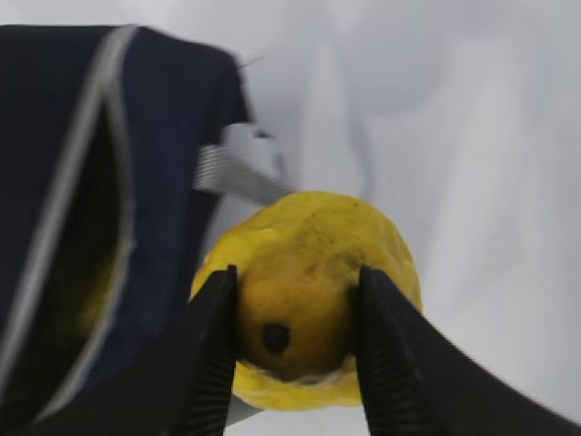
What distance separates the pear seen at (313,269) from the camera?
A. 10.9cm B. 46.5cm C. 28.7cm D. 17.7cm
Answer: A. 10.9cm
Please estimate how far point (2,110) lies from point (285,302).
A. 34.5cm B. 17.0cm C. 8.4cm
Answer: B. 17.0cm
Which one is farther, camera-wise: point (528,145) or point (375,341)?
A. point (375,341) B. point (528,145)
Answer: B. point (528,145)
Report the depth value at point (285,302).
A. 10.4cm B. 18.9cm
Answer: A. 10.4cm
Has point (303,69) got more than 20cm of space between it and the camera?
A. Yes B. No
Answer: A. Yes
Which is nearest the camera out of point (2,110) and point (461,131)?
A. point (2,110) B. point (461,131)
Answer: A. point (2,110)
